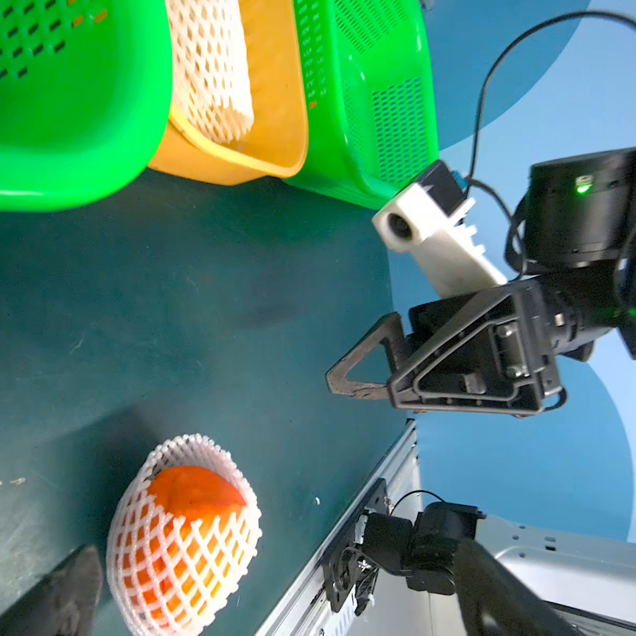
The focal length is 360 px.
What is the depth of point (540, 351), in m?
0.191
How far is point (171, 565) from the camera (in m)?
0.169
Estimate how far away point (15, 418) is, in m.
0.172
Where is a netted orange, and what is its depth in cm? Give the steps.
Position in the image: (183, 542)
Edges: (119, 502), (239, 581)
Size in pixels = sqrt((239 - 119)^2 + (581 - 502)^2) = 144 px
Real size: about 7.4 cm
Distance from the camera = focal length * real size / size in pixels = 360 * 7.4 / 144 = 18.5 cm
